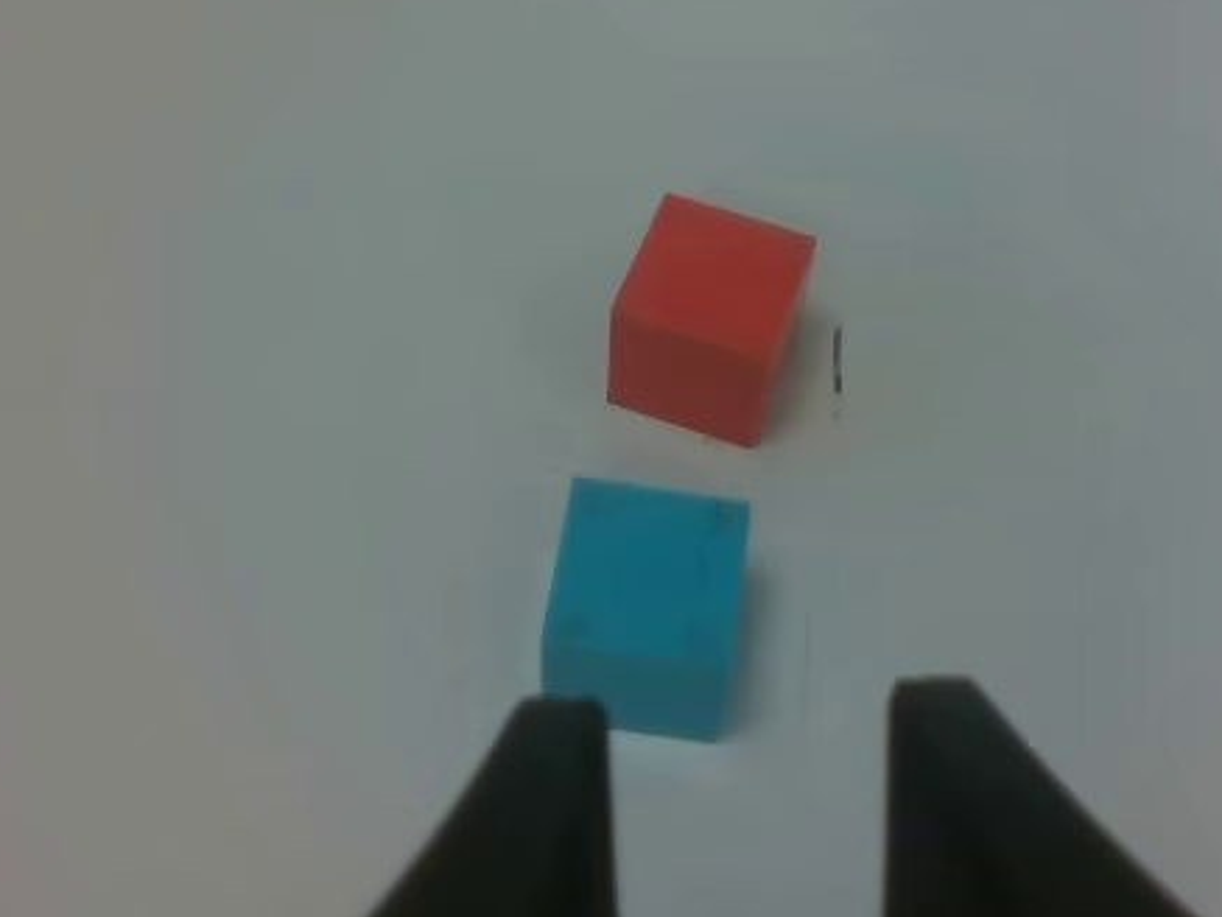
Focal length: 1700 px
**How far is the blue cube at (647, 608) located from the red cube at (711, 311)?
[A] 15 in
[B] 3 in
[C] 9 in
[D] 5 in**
[B]

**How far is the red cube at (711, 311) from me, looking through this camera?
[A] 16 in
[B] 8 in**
[A]

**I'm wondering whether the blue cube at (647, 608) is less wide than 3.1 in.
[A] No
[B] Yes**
[B]

